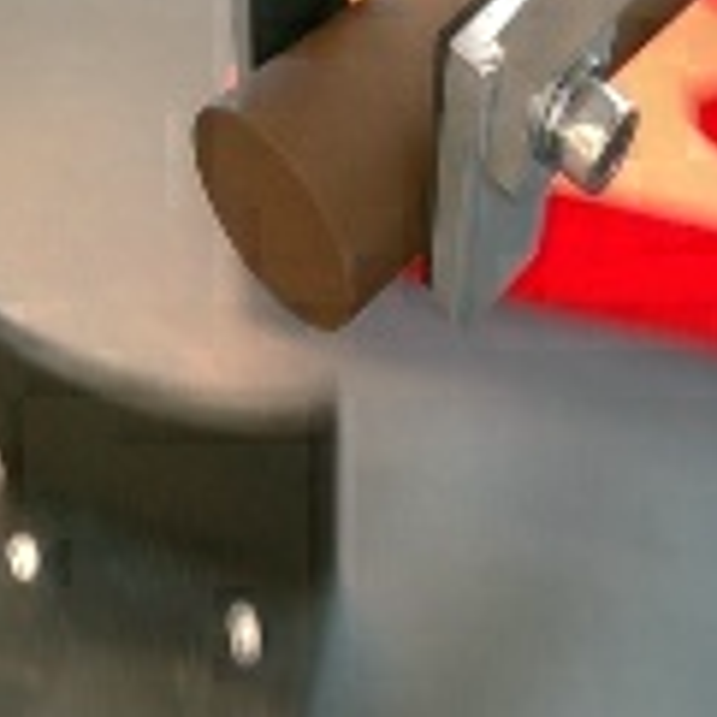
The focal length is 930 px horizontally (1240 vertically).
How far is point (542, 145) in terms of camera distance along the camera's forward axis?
0.355 feet

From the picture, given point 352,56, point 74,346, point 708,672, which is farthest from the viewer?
point 74,346

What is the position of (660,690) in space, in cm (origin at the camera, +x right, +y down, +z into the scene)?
(9.6, 7.9, 29.5)

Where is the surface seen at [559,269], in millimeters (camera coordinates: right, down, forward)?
(77, -26, 356)

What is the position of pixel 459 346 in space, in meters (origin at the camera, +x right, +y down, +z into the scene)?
(0.039, -0.004, 0.360)

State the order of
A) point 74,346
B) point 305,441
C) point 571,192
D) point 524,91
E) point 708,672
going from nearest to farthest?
point 524,91 < point 305,441 < point 708,672 < point 571,192 < point 74,346

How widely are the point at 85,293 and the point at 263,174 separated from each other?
0.26 meters

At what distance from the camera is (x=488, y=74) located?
0.344ft

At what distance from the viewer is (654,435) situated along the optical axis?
342mm

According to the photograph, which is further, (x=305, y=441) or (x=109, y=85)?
(x=109, y=85)

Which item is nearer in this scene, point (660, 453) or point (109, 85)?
point (660, 453)

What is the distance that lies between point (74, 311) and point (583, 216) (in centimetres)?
19.8

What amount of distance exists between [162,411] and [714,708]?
0.607 ft

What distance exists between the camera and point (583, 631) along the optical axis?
11.97 inches

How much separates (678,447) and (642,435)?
0.01 metres

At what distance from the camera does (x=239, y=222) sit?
13.5 centimetres

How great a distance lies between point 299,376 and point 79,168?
13.1cm

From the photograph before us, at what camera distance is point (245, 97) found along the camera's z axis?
0.13 m

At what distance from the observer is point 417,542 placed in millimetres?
318

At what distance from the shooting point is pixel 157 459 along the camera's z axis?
0.29 metres

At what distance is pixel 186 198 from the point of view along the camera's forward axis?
15.54 inches

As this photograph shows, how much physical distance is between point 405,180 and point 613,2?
0.03m

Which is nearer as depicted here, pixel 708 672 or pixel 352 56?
pixel 352 56
